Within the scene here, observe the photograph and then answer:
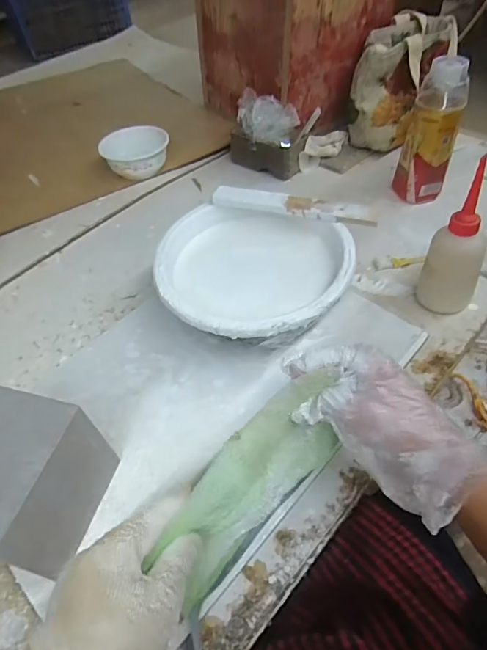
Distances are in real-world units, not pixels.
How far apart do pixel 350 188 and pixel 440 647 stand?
0.620 m

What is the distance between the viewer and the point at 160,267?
470mm

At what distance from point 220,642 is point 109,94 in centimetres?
106.2

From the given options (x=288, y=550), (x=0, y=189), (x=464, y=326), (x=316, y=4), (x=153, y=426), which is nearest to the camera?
(x=288, y=550)

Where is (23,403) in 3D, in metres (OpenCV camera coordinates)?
(-0.169, 0.061, 0.325)

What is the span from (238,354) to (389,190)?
0.407 m

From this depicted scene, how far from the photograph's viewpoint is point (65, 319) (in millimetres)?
551

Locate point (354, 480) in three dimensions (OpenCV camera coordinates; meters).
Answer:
(0.103, 0.143, 0.390)

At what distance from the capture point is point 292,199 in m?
0.513

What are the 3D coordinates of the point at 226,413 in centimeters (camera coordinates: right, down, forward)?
(-1.7, 9.1, 43.4)

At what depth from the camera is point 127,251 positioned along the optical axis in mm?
618

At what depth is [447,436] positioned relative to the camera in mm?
294

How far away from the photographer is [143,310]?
0.539 m

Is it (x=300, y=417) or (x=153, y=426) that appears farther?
(x=153, y=426)

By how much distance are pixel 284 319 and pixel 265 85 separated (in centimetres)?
52.5

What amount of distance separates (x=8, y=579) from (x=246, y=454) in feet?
0.770

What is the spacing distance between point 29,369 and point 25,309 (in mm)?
102

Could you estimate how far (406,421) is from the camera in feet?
1.008

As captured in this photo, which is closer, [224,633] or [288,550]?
[224,633]

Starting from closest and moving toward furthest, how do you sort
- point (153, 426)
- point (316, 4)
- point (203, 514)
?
point (203, 514) < point (153, 426) < point (316, 4)

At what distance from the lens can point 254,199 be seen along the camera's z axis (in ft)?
1.715

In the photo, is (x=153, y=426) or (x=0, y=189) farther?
(x=0, y=189)

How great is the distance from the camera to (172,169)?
73.3 cm
